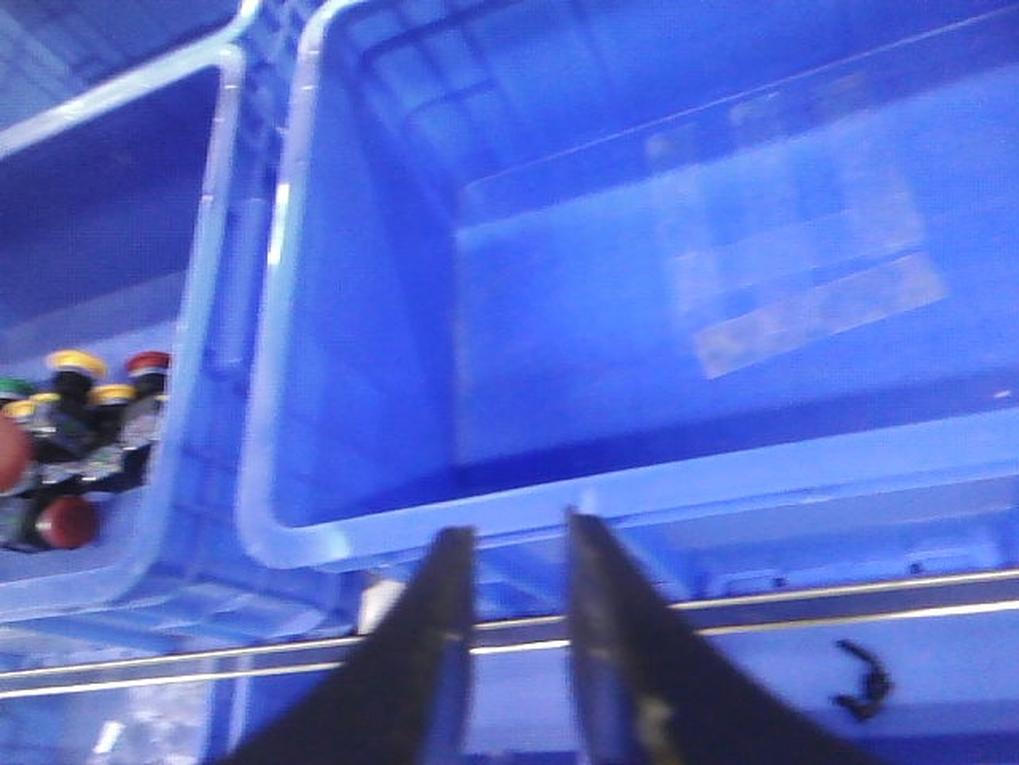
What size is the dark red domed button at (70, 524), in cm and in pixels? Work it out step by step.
True size ≈ 3.7 cm
Edges: (50, 504), (87, 541)
Apparent size = √((87 - 50)² + (541 - 504)²) = 52 px
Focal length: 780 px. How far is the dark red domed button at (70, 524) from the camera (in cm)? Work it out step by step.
Depth = focal length × true size / apparent size = 780 × 3.7 / 52 = 55.5 cm
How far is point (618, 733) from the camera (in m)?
0.084
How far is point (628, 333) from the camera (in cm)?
47.4
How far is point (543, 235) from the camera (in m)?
0.527
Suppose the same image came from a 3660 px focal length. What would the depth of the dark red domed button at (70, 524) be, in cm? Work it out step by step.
Depth = focal length × true size / apparent size = 3660 × 3.7 / 52 = 260.4 cm
